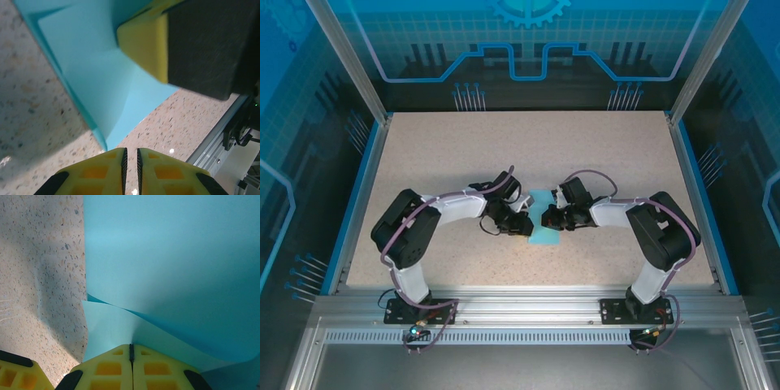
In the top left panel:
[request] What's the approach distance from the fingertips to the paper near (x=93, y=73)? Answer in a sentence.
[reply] Along where the gripper points, the separation between its tips and the paper near (x=93, y=73) is 0.024 metres.
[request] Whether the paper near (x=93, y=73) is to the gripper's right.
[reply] no
